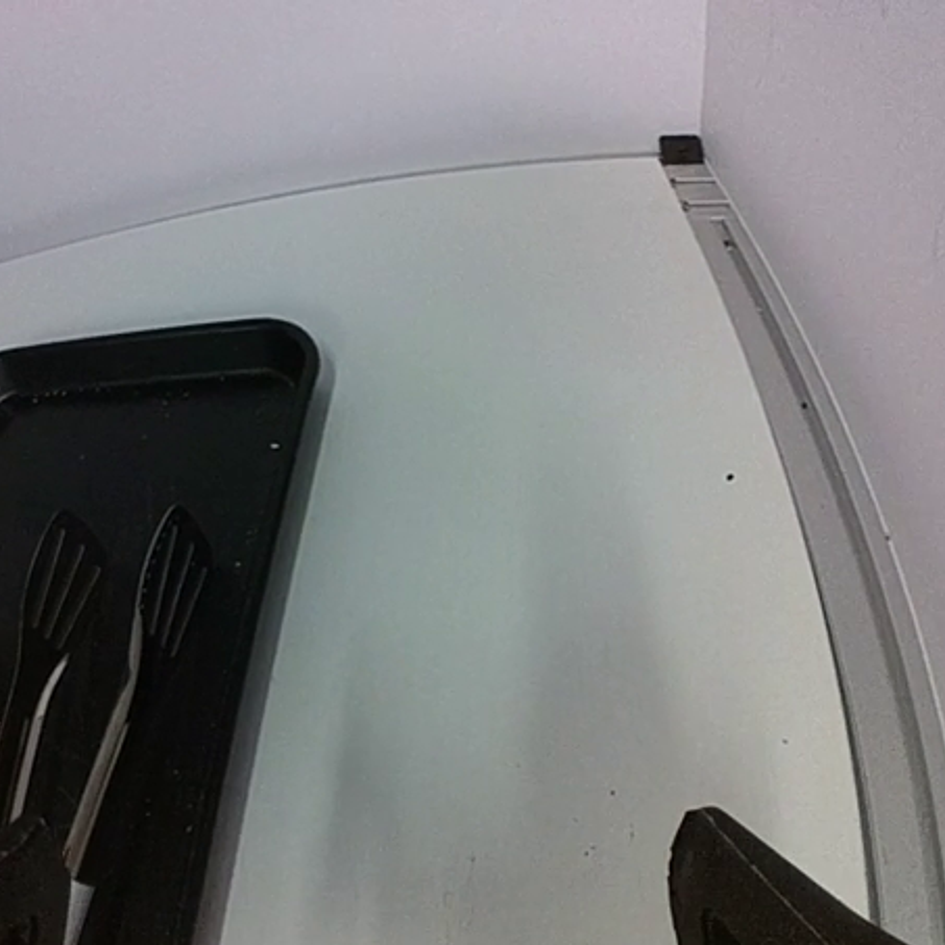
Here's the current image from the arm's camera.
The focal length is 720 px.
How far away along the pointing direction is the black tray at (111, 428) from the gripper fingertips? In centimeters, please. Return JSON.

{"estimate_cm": 28.4}

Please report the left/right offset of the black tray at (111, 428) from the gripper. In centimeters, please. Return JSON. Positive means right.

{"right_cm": -13.5}

